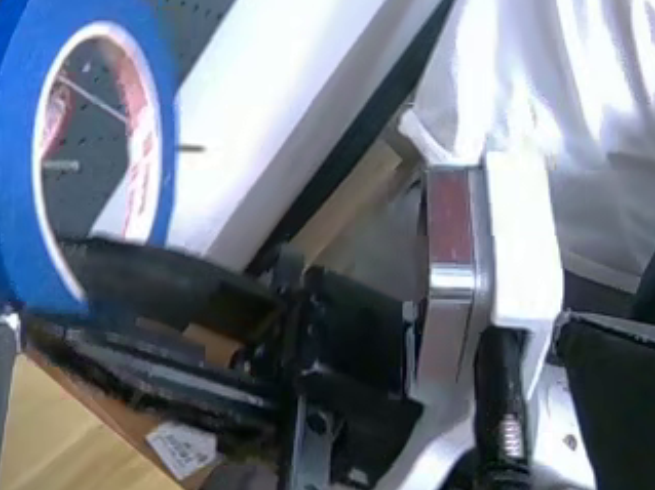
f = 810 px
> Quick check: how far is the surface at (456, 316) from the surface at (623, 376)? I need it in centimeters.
7.6 cm
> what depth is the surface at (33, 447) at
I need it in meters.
0.483 m
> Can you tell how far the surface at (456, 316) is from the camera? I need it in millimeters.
174 mm
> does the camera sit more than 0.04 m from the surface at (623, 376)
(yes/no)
yes
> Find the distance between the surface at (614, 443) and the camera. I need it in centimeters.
10.0 cm
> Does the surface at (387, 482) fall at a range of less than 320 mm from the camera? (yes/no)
yes
